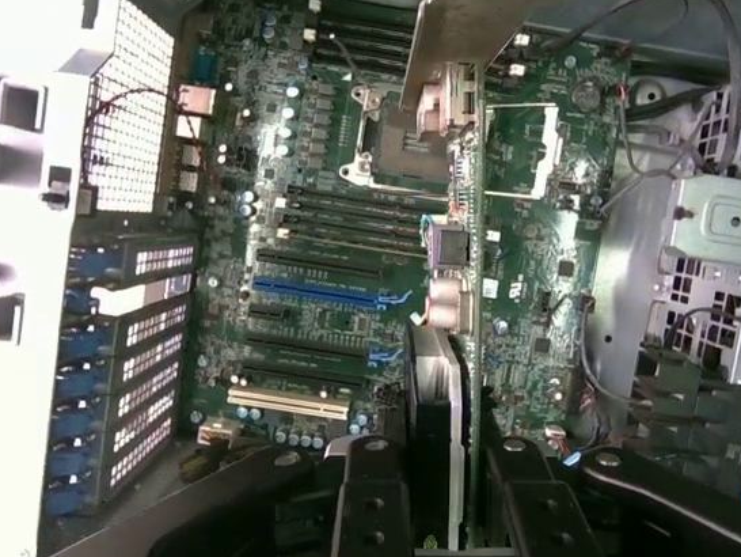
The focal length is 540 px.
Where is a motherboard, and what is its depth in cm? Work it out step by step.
Location: (353, 224)
Edges: (185, 210), (594, 261)
Span in pixels = √((594 - 185)² + (261 - 210)²) = 412 px
True span ≈ 29.6 cm
Depth = focal length × true span / span in pixels = 540 × 29.6 / 412 = 38.8 cm
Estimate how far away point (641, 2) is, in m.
0.31
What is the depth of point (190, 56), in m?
0.36
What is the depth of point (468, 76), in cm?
12.8
